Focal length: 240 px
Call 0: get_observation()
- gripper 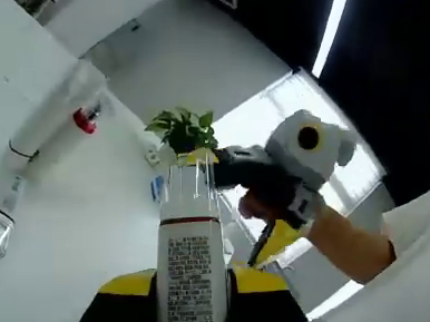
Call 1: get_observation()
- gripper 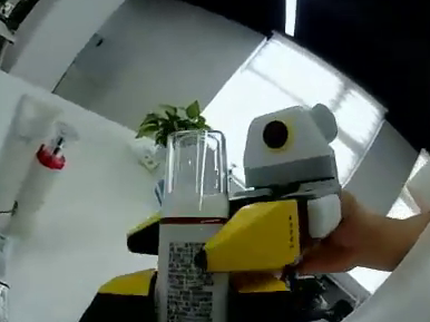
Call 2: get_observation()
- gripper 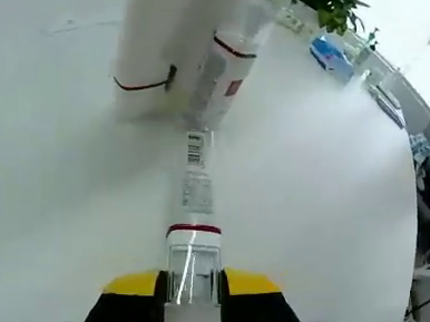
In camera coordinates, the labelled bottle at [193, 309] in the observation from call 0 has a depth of 0.08 m.
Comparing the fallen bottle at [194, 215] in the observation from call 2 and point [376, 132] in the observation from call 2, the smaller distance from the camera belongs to the fallen bottle at [194, 215] in the observation from call 2.
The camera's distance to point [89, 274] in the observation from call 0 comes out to 0.27 m.
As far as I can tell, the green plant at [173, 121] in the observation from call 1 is 1.07 m from the camera.
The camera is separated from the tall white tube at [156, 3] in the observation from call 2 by 0.11 m.
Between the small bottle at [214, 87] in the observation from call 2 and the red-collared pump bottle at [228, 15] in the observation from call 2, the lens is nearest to the red-collared pump bottle.
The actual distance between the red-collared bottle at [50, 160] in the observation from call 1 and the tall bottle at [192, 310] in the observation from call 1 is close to 0.25 m.
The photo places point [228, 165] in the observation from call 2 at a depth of 0.19 m.
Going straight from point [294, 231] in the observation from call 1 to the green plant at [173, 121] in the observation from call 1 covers 1.03 m.
